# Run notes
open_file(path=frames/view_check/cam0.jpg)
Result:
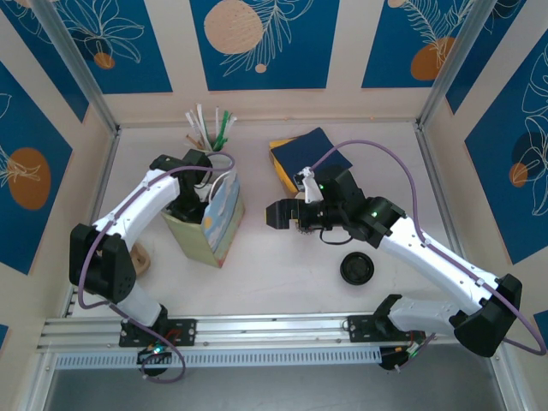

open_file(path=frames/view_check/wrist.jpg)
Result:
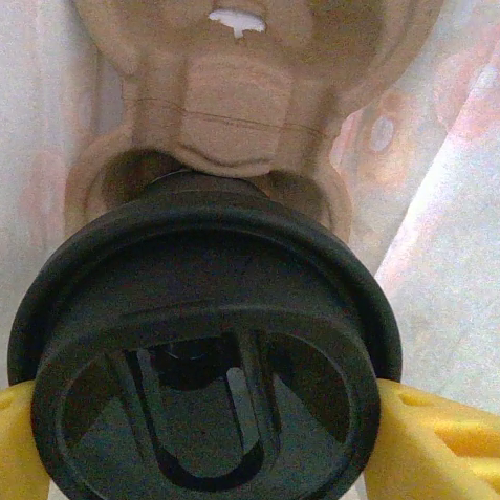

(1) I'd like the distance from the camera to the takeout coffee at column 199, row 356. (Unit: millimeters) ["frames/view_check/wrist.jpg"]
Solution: 81 millimeters
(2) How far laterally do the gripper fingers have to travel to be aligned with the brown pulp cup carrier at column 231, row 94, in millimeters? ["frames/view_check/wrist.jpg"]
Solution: right: 8 millimeters
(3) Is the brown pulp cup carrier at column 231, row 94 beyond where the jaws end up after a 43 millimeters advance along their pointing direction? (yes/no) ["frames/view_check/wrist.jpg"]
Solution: yes
